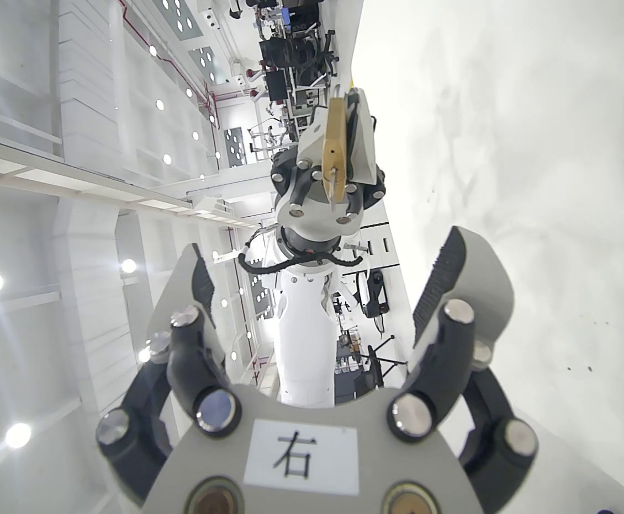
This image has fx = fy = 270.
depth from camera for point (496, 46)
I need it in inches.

6.8 inches.

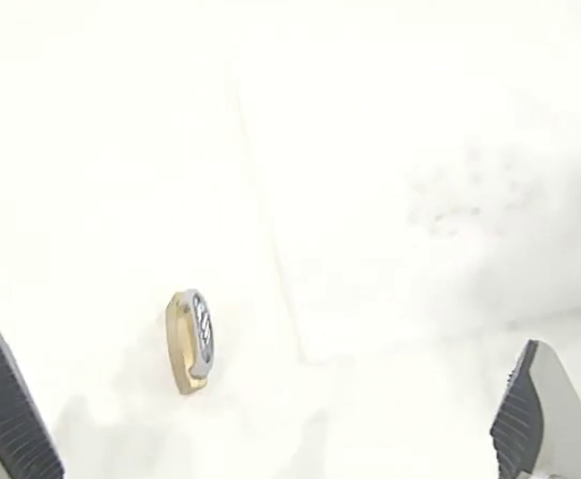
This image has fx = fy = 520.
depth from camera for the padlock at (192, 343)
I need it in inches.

8.6 inches.

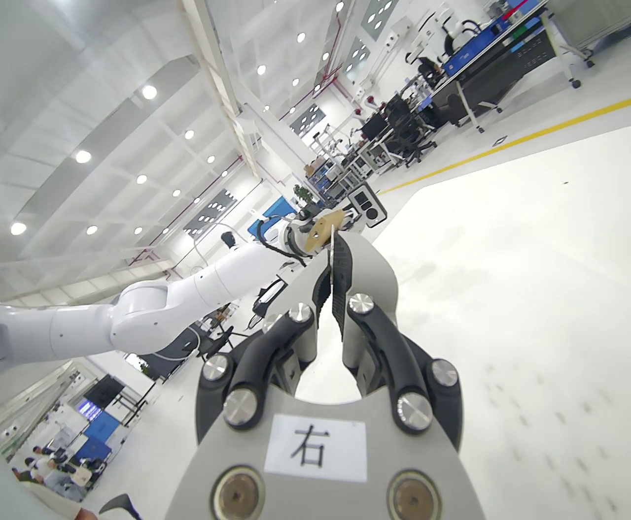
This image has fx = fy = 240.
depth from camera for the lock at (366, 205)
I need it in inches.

14.3 inches.

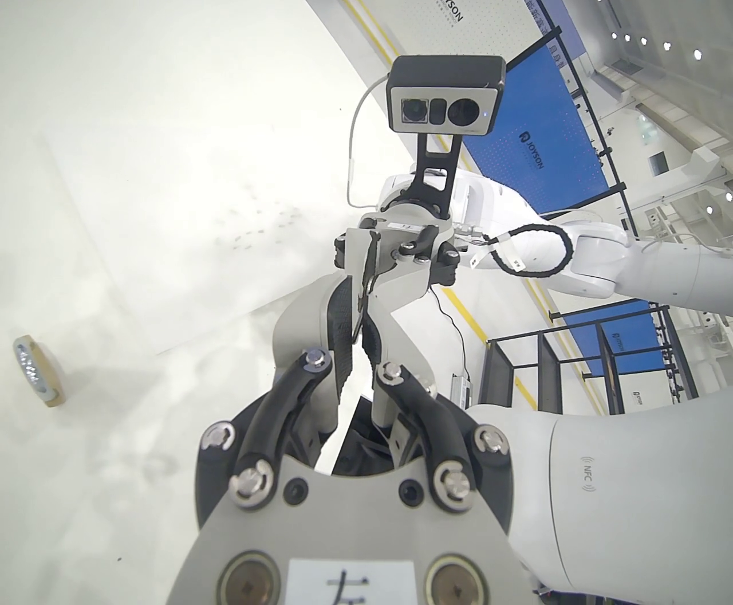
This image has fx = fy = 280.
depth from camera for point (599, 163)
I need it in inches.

91.6 inches.

